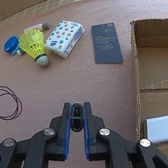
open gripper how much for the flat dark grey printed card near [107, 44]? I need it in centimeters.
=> That'd be about 4.9 centimeters.
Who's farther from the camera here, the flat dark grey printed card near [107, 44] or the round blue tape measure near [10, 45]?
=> The round blue tape measure.
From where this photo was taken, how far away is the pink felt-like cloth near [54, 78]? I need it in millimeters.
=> Approximately 248 millimeters.
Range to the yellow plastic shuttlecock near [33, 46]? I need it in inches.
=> The camera is 10.0 inches from the yellow plastic shuttlecock near [33, 46].
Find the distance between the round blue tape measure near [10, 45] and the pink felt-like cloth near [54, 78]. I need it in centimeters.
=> It comes to 17.2 centimeters.
